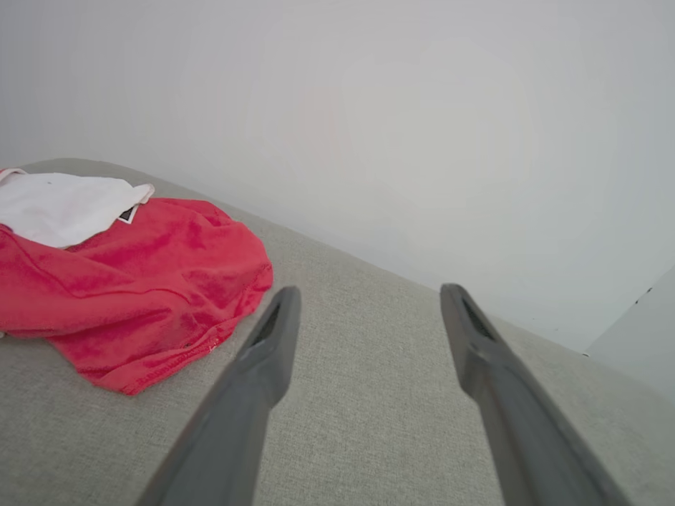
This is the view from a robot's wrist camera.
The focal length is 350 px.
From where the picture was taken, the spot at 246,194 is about 24.4 inches away.
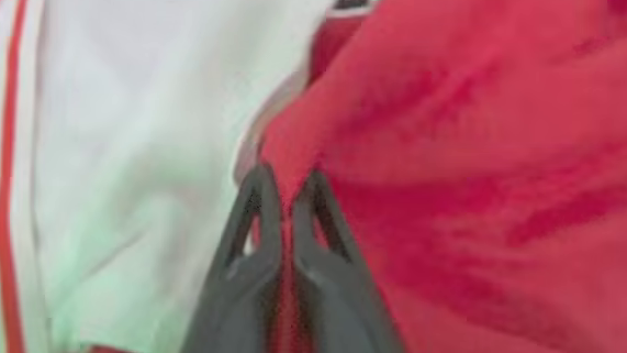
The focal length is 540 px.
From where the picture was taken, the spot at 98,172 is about 6.2 inches away.
